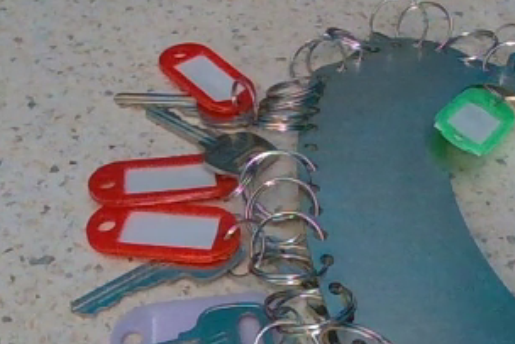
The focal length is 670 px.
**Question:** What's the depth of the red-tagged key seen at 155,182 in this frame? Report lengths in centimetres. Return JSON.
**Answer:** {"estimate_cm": 22.2}

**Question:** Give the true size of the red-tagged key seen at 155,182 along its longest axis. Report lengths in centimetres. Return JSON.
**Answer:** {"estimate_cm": 4.4}

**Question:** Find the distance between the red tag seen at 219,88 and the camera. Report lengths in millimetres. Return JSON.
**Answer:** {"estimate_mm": 252}

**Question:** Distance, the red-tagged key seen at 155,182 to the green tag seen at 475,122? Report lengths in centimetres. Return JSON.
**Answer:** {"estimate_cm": 11.2}

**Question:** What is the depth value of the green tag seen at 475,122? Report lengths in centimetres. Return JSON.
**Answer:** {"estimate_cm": 23.1}

